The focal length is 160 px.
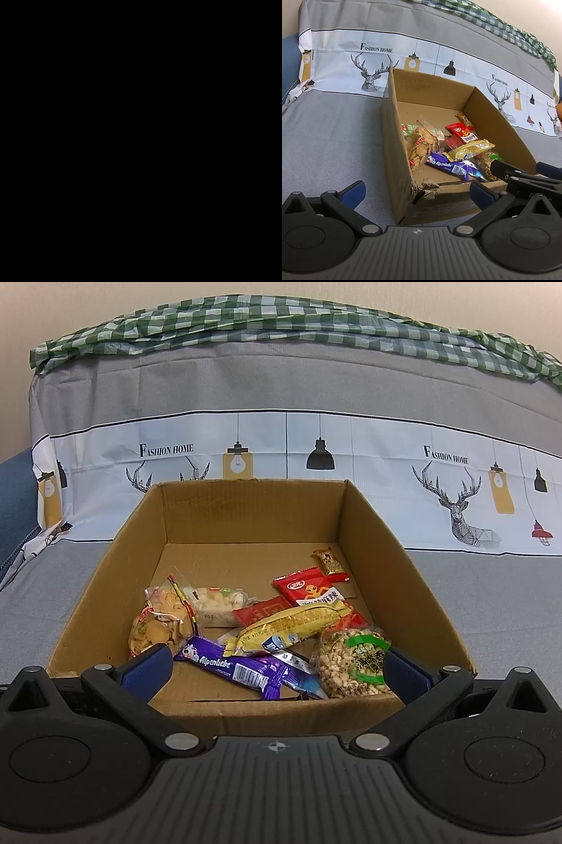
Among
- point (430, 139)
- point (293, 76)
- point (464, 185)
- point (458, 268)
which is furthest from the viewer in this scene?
point (293, 76)

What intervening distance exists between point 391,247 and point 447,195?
0.444 ft

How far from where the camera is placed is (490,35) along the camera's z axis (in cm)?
62.4

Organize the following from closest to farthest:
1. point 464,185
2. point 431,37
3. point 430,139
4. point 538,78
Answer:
point 464,185 → point 430,139 → point 431,37 → point 538,78

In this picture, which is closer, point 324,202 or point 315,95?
point 324,202

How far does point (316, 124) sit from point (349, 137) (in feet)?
0.324

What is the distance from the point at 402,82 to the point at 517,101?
70.0 cm

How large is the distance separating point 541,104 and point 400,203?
1.145 metres

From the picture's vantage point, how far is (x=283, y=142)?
0.263m

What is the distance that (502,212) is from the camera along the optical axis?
0.229ft

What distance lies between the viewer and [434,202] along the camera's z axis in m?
0.182

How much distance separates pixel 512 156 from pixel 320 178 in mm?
422

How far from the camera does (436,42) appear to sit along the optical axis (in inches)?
22.80

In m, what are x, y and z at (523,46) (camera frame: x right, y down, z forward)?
(0.607, -0.560, 0.689)

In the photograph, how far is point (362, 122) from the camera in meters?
0.397

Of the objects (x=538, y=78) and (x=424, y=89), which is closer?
(x=424, y=89)

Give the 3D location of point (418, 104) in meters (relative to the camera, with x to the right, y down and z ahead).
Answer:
(-0.012, -0.110, 0.490)

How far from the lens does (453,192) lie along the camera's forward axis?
0.173 metres

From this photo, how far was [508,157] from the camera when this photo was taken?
35.5cm

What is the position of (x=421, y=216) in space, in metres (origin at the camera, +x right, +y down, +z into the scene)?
(-0.001, 0.109, 0.211)

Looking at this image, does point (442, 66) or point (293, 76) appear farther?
point (442, 66)

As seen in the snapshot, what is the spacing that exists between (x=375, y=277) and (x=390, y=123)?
0.848 feet

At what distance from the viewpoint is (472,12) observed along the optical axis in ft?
1.751
